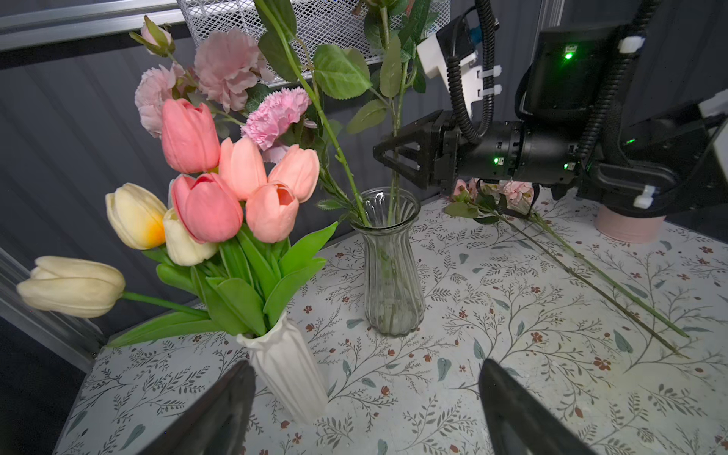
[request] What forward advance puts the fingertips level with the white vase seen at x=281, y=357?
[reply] 11.7 cm.
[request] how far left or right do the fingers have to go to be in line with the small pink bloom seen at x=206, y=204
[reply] 9.8 cm to the left.
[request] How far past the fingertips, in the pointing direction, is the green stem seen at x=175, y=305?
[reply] 9.9 cm.
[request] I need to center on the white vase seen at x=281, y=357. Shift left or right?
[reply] Left.
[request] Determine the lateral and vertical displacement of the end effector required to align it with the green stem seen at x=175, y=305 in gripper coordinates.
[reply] 15.6 cm to the left, 6.2 cm down.
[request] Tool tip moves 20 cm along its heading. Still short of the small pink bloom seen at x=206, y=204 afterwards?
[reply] No.
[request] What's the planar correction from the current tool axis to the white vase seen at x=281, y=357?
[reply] 8.5 cm to the left, 14.5 cm down.
